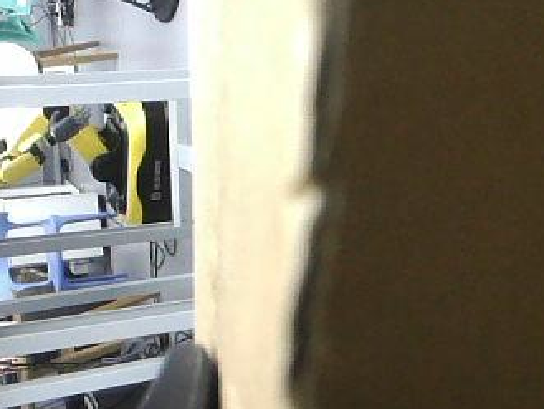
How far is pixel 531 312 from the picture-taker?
0.098m

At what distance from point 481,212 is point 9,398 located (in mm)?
1926

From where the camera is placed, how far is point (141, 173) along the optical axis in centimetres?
337.9

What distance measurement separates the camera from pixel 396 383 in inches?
3.81

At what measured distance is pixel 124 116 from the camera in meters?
3.406

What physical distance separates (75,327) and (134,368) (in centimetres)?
22.5

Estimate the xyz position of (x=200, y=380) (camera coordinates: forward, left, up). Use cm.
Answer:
(10.3, 0.9, -2.2)

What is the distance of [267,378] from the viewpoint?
0.097 m

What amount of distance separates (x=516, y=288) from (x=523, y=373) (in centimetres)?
1.1

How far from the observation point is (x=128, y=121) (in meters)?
3.377

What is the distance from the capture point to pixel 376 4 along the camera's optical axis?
8.5 cm

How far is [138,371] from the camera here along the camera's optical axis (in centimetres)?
205.4

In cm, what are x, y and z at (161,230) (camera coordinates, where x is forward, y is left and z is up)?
(313.0, 42.7, -10.2)

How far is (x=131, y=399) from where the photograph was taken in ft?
7.001

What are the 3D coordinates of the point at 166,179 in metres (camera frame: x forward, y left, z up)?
(3.255, 0.425, 0.100)
